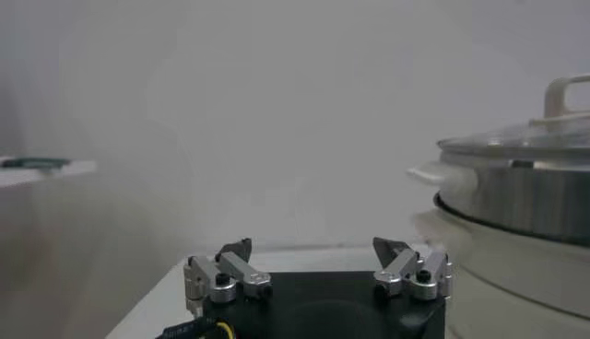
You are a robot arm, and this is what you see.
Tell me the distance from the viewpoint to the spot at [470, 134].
Looking through the camera, the spot at [470, 134] is about 58.8 centimetres away.
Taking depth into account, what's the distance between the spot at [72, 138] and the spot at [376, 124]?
The spot at [72, 138] and the spot at [376, 124] are 60.9 centimetres apart.
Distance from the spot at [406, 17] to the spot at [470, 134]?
The estimated distance from the spot at [406, 17] to the spot at [470, 134] is 25.7 centimetres.
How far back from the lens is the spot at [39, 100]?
The distance from the camera to the spot at [39, 100] comes out to 59.5 centimetres.
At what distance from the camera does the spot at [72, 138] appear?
From the look of it, the spot at [72, 138] is 60.5 centimetres from the camera.
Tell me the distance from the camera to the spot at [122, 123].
From the look of it, the spot at [122, 123] is 59.9 centimetres from the camera.
